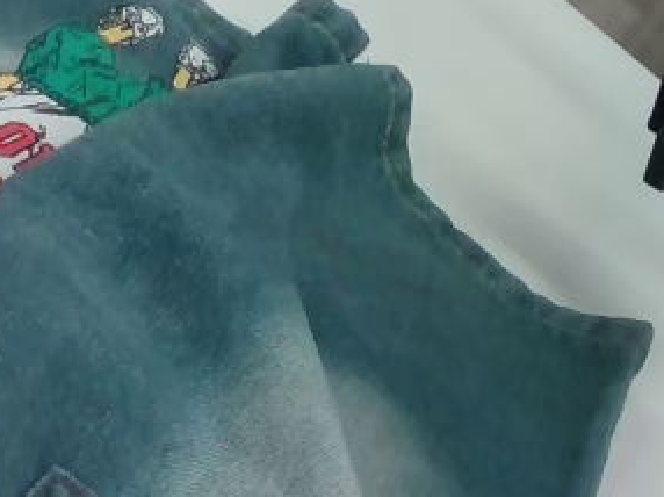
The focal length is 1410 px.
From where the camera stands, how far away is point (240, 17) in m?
0.571

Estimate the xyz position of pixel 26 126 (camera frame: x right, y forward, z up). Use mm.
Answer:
(-80, 372, 32)

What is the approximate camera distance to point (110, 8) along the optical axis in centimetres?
42.8

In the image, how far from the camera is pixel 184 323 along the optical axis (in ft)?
1.100

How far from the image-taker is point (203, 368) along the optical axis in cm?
32.9

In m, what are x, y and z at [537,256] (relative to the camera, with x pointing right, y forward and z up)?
(0.083, 0.571, -0.003)

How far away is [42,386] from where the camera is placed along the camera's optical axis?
0.295 metres

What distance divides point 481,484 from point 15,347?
0.494 feet

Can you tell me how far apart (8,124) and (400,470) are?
0.138 m

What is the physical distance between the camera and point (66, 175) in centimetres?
34.1

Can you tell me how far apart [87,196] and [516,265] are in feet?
0.827

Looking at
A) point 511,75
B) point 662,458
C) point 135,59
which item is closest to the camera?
point 135,59

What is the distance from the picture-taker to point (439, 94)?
0.631 meters

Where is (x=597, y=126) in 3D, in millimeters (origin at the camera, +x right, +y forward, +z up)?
(135, 715, 62)

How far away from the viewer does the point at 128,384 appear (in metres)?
0.309

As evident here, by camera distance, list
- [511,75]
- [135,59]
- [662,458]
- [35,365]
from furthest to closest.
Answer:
1. [511,75]
2. [662,458]
3. [135,59]
4. [35,365]

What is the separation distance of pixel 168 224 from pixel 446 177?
24.5cm

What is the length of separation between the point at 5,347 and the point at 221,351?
0.058 m

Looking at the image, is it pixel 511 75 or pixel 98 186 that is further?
pixel 511 75

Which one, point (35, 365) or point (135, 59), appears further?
point (135, 59)

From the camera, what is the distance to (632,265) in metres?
0.618

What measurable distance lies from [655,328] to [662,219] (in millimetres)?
104

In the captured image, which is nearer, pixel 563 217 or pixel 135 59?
pixel 135 59
